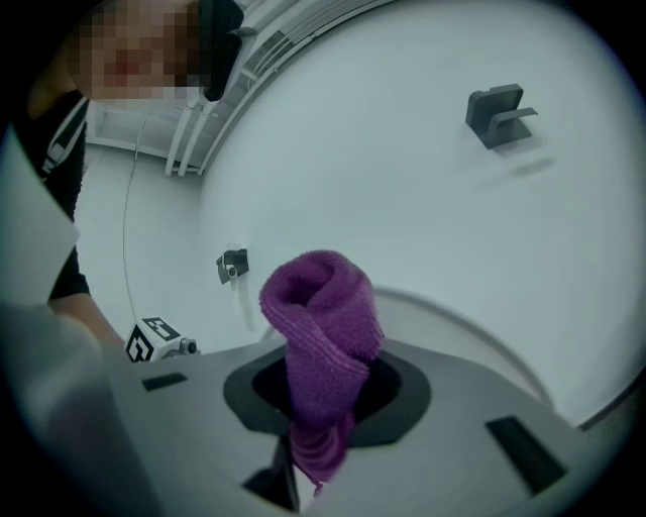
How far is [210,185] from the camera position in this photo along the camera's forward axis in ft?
4.107

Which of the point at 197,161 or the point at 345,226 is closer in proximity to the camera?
the point at 345,226

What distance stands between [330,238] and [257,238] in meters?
0.394

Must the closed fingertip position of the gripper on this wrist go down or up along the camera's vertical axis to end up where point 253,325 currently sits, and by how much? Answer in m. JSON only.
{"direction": "down", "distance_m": 0.287}

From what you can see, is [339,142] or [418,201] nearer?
[418,201]

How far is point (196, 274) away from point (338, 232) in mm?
1678

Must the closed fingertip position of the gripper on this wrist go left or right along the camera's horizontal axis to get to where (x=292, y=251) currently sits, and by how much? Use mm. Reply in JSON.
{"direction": "left", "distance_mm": 113}

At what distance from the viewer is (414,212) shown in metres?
0.313

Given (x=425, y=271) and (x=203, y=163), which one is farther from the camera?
(x=203, y=163)

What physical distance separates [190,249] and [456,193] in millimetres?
2054

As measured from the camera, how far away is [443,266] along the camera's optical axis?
0.274 meters

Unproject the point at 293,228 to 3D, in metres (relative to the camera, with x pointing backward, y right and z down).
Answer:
(-0.533, -0.118, -0.102)

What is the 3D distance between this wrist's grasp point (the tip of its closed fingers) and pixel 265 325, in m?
0.620

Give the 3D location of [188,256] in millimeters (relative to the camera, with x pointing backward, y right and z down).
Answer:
(-1287, -1463, 0)

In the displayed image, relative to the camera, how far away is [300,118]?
560 mm

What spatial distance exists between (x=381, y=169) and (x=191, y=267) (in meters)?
1.854

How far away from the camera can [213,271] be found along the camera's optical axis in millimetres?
1021

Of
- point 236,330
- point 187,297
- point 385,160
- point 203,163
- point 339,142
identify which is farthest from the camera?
point 203,163

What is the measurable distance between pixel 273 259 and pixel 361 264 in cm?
36.8

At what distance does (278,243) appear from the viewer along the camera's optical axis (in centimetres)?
57.6

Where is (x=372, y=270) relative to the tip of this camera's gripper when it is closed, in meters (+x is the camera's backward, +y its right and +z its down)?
(-0.257, 0.122, -0.021)

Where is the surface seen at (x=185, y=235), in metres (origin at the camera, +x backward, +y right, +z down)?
(-1.310, -1.550, -0.233)

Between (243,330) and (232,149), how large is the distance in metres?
1.396

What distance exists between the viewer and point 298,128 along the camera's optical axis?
1.840 ft

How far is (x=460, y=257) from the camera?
254 millimetres

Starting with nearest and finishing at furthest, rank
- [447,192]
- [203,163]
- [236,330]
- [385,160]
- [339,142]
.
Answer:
1. [447,192]
2. [385,160]
3. [339,142]
4. [236,330]
5. [203,163]

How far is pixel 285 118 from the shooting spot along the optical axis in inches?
24.75
